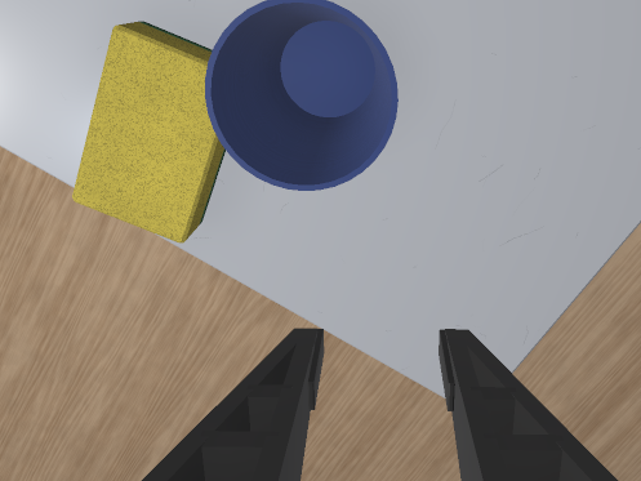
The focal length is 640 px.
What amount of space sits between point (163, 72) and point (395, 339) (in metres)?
0.236

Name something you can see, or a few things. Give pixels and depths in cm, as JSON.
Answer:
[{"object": "cup", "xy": [301, 93], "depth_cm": 39.0}, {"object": "sponge", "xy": [151, 134], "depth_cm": 38.0}]

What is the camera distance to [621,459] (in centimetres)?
149.8

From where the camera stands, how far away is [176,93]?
0.368 meters

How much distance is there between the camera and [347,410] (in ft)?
5.093

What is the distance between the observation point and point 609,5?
0.348 m

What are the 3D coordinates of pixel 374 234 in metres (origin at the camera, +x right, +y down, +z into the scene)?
(0.037, -0.004, 0.424)

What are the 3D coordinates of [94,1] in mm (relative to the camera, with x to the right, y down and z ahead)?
(-136, -145, 391)

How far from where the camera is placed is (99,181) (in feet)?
1.302

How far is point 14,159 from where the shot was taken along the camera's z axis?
141.6 centimetres

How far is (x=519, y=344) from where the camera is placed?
440mm

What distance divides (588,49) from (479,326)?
196 millimetres

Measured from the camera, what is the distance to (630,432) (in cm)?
146.6
